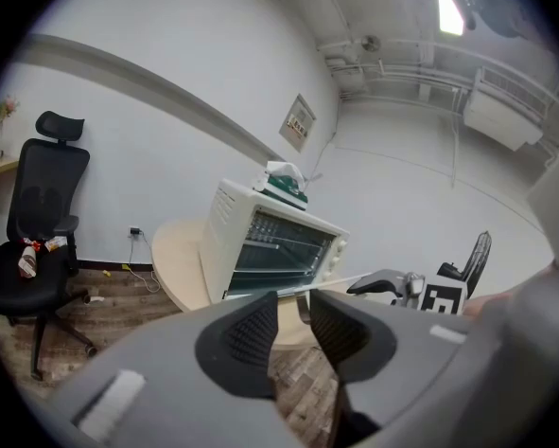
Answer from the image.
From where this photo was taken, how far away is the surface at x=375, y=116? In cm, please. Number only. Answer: 152.0
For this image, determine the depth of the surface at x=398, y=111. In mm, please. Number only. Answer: 1308
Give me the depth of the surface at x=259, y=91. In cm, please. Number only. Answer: 95.8
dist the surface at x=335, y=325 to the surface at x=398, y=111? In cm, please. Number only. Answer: 265.3
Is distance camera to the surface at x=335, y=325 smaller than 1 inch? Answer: no
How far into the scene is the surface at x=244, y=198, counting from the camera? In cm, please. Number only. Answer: 23.8
